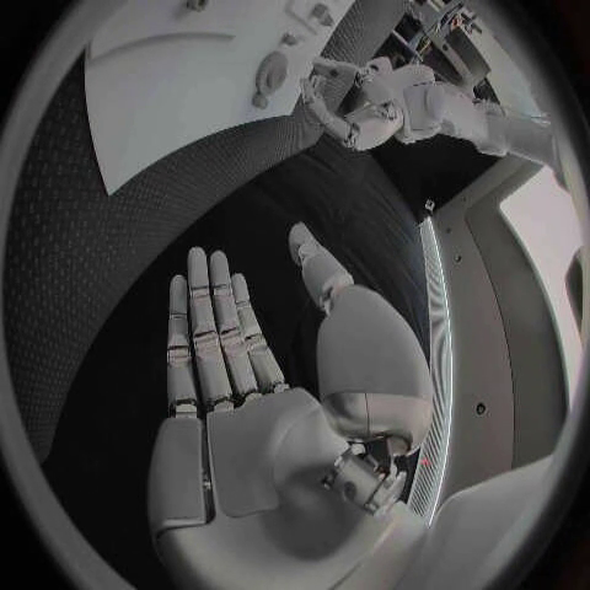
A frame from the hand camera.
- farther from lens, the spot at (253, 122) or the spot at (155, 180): the spot at (253, 122)
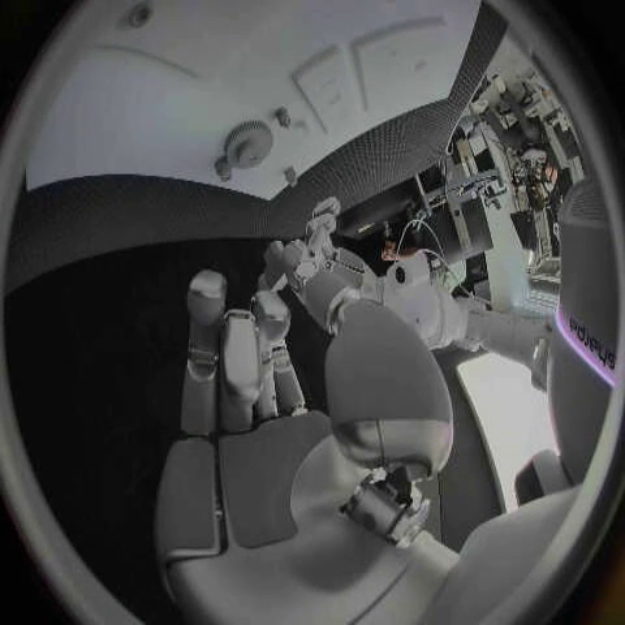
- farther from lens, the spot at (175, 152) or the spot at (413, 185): the spot at (413, 185)
